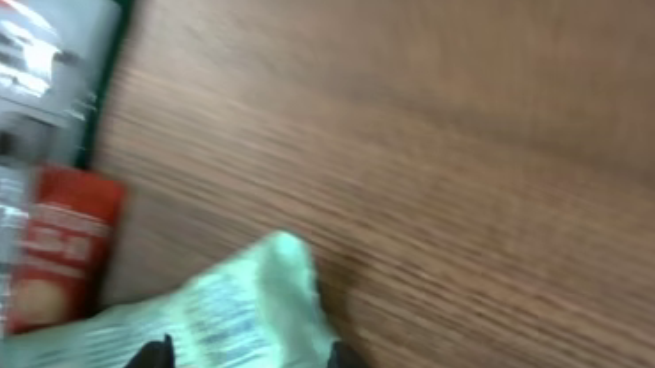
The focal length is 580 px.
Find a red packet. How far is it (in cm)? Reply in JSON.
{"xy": [75, 206], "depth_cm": 20.9}
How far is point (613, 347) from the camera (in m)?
0.154
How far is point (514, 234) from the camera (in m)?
0.165
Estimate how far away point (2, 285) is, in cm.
22.0
